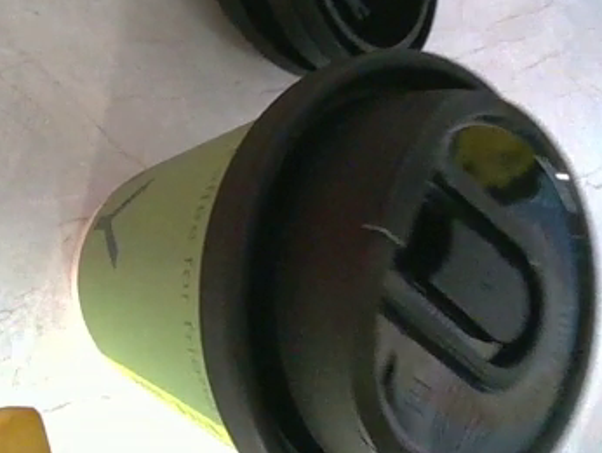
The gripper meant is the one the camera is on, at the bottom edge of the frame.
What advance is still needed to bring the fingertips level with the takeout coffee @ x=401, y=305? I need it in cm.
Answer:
Around 1.6 centimetres.
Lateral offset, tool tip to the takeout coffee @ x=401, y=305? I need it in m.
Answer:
Right: 0.011 metres.
